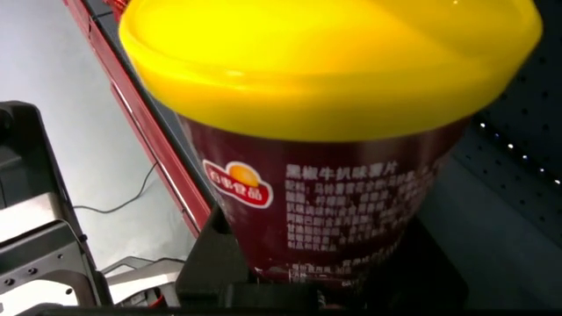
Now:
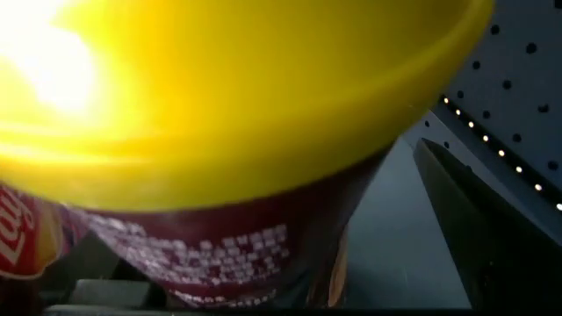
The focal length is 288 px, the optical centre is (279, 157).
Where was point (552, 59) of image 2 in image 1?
out of view
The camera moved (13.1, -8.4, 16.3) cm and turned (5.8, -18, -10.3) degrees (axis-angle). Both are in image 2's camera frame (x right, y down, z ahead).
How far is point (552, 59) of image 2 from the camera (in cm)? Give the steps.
In image 1: out of view, so can't triangulate
Estimated depth ~ 15.3 cm
